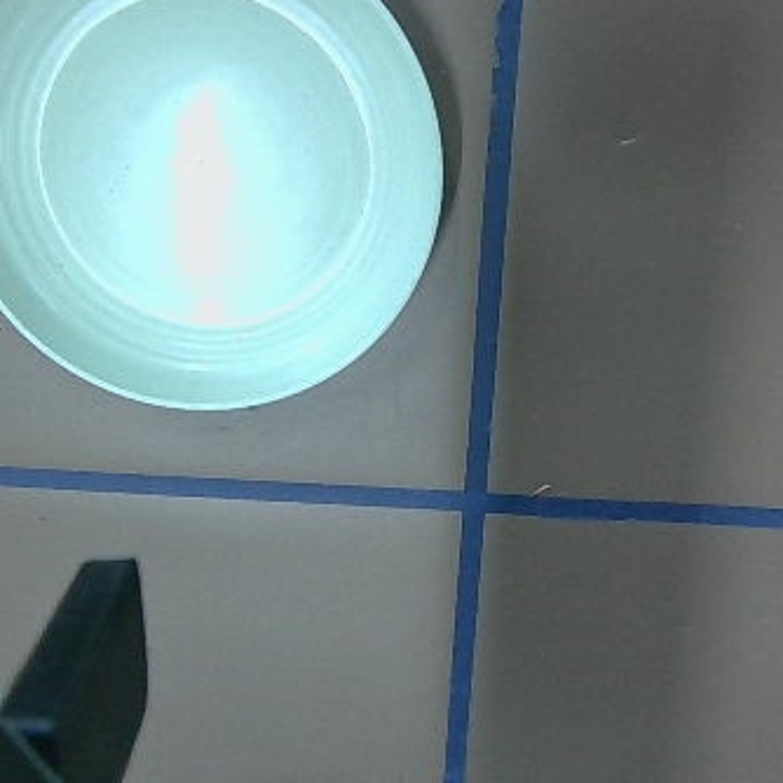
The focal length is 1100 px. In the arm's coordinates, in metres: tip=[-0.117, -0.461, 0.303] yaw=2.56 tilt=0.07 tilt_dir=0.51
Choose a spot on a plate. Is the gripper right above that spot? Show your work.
Plate: at (193, 132)
Going straight down, the gripper lands at: (460, 206)
Offset right in the image ~ -0.107 m
Offset up in the image ~ 0.032 m
Image right, in the arm's axes = (cos(yaw), sin(yaw)) = (cos(2.56), sin(2.56)) = (-0.836, 0.549)
Image up, in the arm's axes = (-sin(yaw), cos(yaw)) = (-0.549, -0.836)
Move = offset right * image right + offset up * image up = -0.107 * (-0.836, 0.549) + 0.032 * (-0.549, -0.836) = (0.072, -0.085) m
Goal = tip + move = (-0.117, -0.461) + (0.072, -0.085) = (-0.045, -0.546) m
Length of the move = sqrt(0.072**2 + (-0.085)**2) = 0.111 m
Lined up (within 0.02 m)? 0.111 >= 0.02, so no
